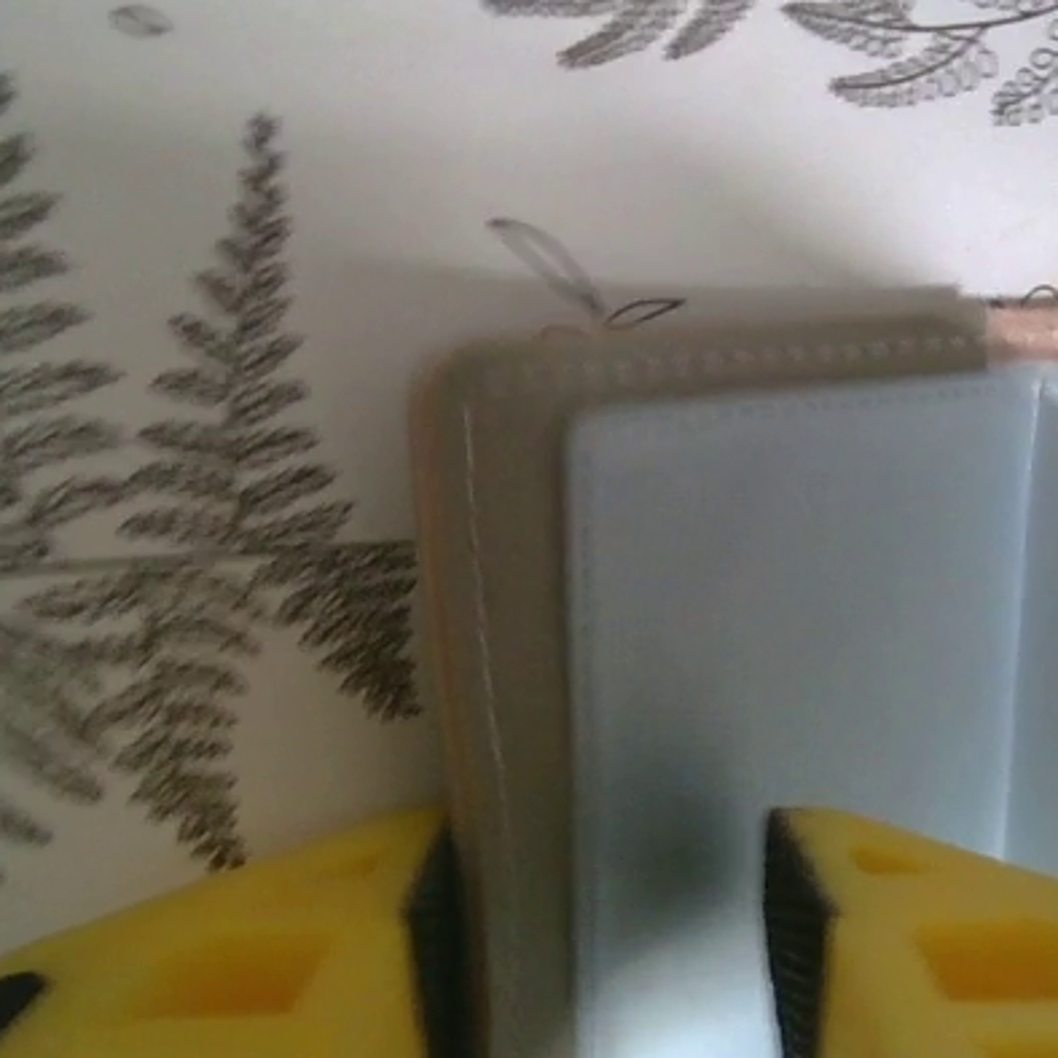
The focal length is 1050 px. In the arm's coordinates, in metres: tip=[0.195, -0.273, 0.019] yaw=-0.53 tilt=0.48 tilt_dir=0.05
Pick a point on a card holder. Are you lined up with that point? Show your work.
Card holder: pixel (500, 635)
Going straight down, the gripper lands at: (609, 841)
Gap right in the picture ≈ -0.010 m
Gap up in the picture ≈ 0.021 m
Picture right, in the arm's axes = (cos(yaw), sin(yaw)) = (cos(-0.53), sin(-0.53)) = (0.863, -0.506)
Picture up, in the arm's axes = (-sin(yaw), cos(yaw)) = (0.506, 0.863)
Move = gap right * picture right + gap up * picture up = -0.010 * (0.863, -0.506) + 0.021 * (0.506, 0.863) = (0.002, 0.023) m
Goal = tip + move = (0.195, -0.273) + (0.002, 0.023) = (0.197, -0.250) m
Length of the move = sqrt(0.002^2 + 0.023^2) = 0.023 m
Lined up (within 0.02 m)? 0.023 >= 0.02, so no
